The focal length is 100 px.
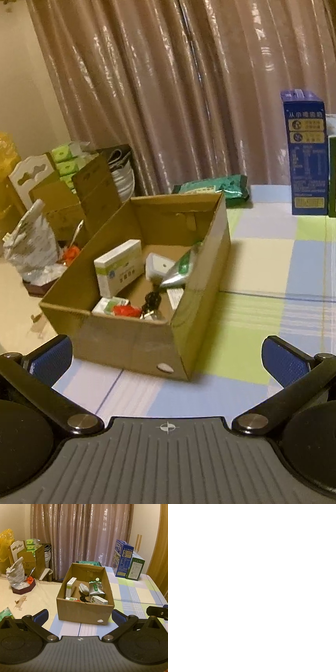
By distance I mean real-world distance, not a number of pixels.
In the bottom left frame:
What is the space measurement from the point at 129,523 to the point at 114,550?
0.951 meters

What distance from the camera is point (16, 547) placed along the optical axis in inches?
40.17

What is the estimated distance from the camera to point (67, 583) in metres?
0.450

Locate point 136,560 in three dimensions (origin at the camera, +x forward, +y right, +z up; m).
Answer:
(0.653, 0.411, 0.214)

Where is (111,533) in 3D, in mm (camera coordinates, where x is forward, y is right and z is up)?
(1376, 455, 895)

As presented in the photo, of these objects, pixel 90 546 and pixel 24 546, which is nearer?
pixel 24 546

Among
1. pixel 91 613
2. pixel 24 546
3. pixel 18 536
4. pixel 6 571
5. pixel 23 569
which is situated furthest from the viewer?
pixel 18 536

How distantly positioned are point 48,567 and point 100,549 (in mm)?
997

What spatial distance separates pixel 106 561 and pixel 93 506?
101.9 centimetres

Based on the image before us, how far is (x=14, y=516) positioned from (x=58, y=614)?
70.16 inches

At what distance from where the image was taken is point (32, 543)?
1.125m

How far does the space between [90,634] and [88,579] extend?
376mm

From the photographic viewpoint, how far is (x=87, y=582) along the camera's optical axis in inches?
25.70

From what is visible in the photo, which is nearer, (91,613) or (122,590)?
(91,613)

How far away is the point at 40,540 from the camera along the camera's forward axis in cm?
155.2

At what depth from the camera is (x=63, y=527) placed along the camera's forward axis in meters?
1.364

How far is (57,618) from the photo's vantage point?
40.1cm

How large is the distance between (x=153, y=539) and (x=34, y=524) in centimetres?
190.0

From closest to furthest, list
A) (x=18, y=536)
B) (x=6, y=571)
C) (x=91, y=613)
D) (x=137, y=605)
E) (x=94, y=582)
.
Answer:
1. (x=91, y=613)
2. (x=137, y=605)
3. (x=94, y=582)
4. (x=6, y=571)
5. (x=18, y=536)

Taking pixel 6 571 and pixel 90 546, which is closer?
pixel 6 571

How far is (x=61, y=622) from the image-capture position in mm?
389

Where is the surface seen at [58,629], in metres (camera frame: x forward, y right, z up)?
(0.360, -0.104, -0.169)

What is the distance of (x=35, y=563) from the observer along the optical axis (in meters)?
1.020
